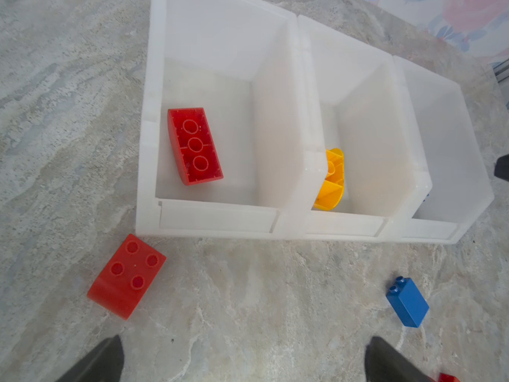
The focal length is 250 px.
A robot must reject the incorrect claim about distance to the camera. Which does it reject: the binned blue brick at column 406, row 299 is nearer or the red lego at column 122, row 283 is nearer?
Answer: the binned blue brick is nearer
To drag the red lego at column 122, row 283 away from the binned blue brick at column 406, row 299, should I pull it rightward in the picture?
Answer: no
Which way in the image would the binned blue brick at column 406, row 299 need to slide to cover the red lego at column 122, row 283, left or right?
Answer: left
